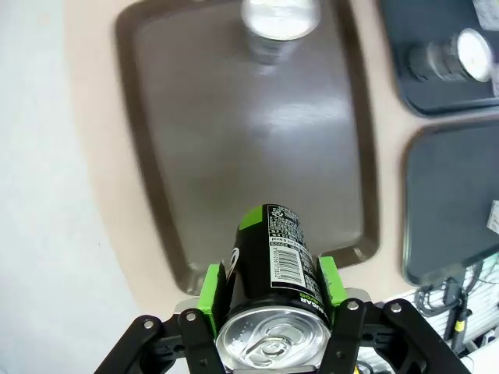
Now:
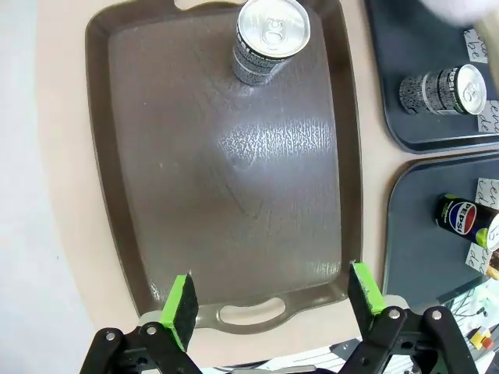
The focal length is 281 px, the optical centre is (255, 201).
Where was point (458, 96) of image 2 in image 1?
[460, 62]
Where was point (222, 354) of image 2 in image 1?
hidden
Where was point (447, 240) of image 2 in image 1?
[467, 203]
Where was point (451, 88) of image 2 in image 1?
[454, 55]
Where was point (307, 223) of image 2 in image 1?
[329, 188]
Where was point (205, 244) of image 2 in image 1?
[236, 212]
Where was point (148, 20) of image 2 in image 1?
[166, 13]
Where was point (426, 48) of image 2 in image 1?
[433, 18]
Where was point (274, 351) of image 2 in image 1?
hidden
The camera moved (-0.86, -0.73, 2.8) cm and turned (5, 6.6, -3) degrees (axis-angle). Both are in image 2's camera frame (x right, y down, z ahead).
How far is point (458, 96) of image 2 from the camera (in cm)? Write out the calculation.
Same point in image 1: (460, 62)
Lens distortion: too large to triangulate
Estimated depth ≈ 20.8 cm
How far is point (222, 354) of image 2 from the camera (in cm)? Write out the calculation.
Same point in image 1: hidden, so can't triangulate
Estimated depth ≈ 37.7 cm
